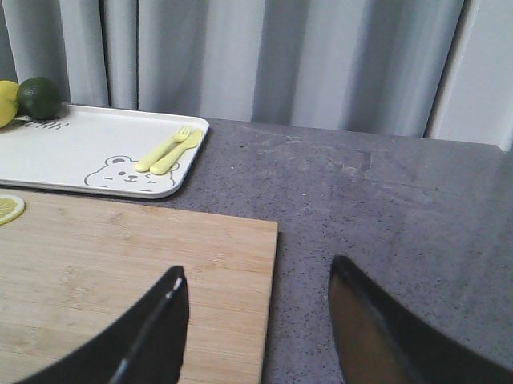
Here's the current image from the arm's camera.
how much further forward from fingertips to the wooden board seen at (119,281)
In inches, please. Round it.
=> Approximately 8in.
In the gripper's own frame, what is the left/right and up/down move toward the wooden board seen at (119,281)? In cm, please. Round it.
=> To center the wooden board seen at (119,281) on the tool axis, the gripper moves 12cm to the left and 13cm down.
